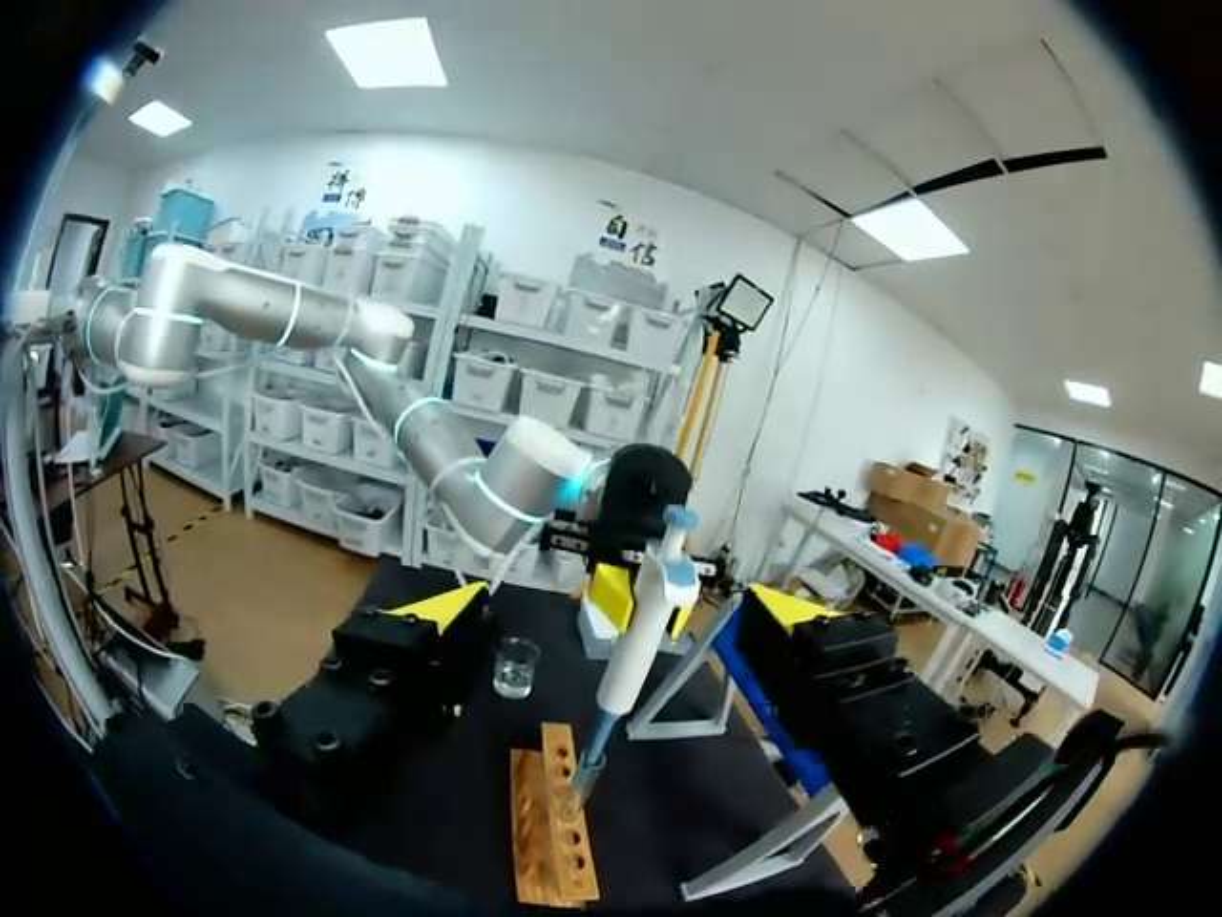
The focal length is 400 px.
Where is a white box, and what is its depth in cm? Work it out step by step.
Location: (548, 396)
Endpoints: (521, 391), (575, 406)
Size in pixels = √((575 - 521)² + (406 - 391)²) = 56 px
True size ≈ 25.2 cm
Depth = focal length × true size / size in pixels = 400 × 25.2 / 56 = 180.0 cm
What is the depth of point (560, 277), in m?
2.254
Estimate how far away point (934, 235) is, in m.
1.603
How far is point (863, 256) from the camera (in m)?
2.347
